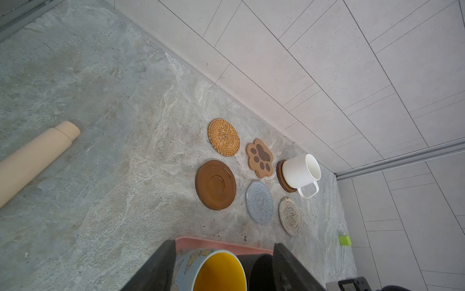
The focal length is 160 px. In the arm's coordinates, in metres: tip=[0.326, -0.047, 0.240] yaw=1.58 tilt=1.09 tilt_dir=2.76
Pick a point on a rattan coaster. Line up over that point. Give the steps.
Rattan coaster: at (223, 136)
Going straight down, the gripper lands at: (137, 250)
Error right in the picture ≈ 0.159 m
Error up in the picture ≈ 0.258 m
Picture right, in the arm's axes = (cos(yaw), sin(yaw)) = (cos(1.58), sin(1.58)) = (-0.009, 1.000)
Picture up, in the arm's axes = (-sin(yaw), cos(yaw)) = (-1.000, -0.009)
Move = error right × picture right + error up × picture up = 0.159 × (-0.009, 1.000) + 0.258 × (-1.000, -0.009) = (-0.259, 0.157) m
Goal = tip + move = (0.326, -0.047) + (-0.259, 0.157) = (0.067, 0.110) m
Length of the move = √((-0.259)² + 0.157²) = 0.303 m
Lined up already (within 0.02 m)? 0.303 ≥ 0.02, so no
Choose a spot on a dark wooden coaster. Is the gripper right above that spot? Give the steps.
Dark wooden coaster: at (215, 180)
Going straight down, the gripper lands at: (137, 250)
Error right in the picture ≈ 0.138 m
Error up in the picture ≈ 0.136 m
Picture right, in the arm's axes = (cos(yaw), sin(yaw)) = (cos(1.58), sin(1.58)) = (-0.009, 1.000)
Picture up, in the arm's axes = (-sin(yaw), cos(yaw)) = (-1.000, -0.009)
Move = error right × picture right + error up × picture up = 0.138 × (-0.009, 1.000) + 0.136 × (-1.000, -0.009) = (-0.137, 0.137) m
Goal = tip + move = (0.326, -0.047) + (-0.137, 0.137) = (0.189, 0.090) m
Length of the move = √((-0.137)² + 0.137²) = 0.194 m
Lined up (within 0.02 m)? 0.194 ≥ 0.02, so no
